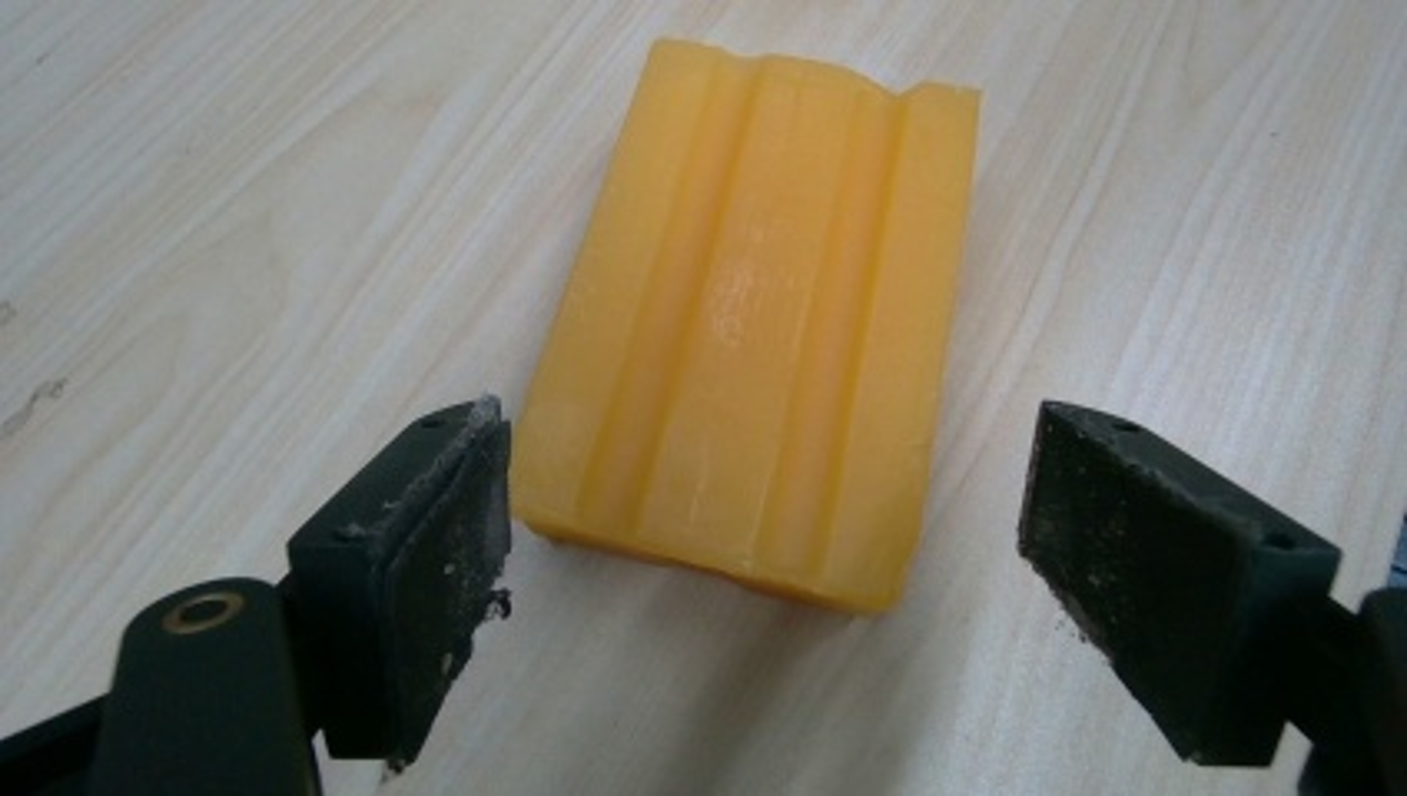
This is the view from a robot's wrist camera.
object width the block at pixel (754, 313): 6.9 cm.
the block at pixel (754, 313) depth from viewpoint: 13.0 cm.
